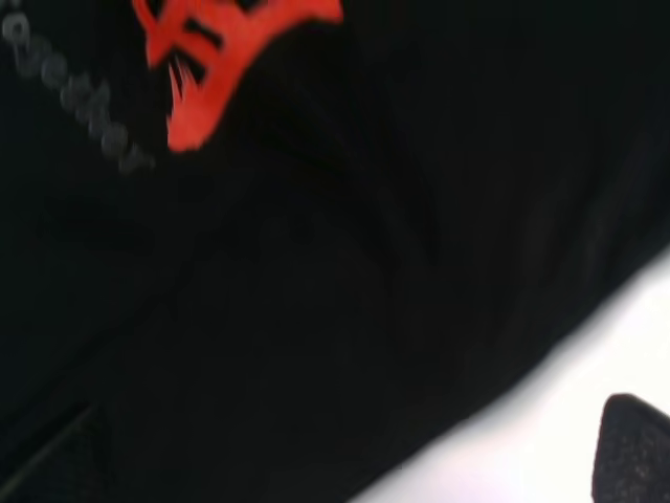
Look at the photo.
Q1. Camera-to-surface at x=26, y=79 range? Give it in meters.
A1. 0.188

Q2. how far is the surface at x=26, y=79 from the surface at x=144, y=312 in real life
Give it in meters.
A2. 0.078

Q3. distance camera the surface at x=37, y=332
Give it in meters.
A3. 0.211

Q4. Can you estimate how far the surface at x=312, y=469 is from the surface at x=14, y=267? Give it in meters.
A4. 0.116

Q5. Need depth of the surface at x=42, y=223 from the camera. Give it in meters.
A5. 0.200

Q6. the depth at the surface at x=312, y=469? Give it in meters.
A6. 0.212

